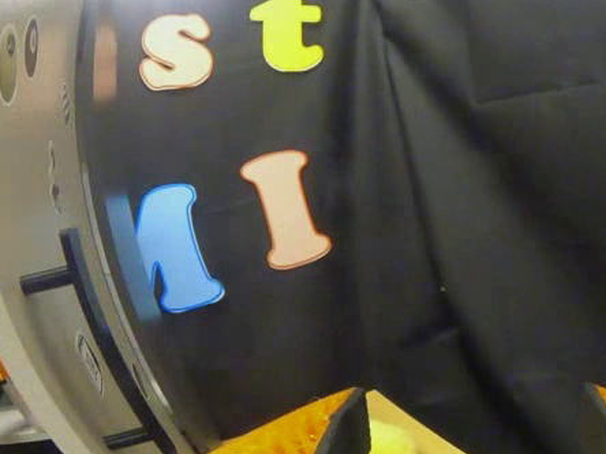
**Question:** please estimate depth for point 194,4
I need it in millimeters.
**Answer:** 1009 millimeters

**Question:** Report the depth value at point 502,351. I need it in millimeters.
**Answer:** 882 millimeters

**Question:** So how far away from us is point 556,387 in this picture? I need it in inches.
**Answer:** 31.1 inches

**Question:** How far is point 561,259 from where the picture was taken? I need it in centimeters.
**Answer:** 76.9 centimeters

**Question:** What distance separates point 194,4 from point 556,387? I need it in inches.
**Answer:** 54.6 inches

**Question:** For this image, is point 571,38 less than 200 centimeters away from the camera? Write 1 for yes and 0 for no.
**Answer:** 1

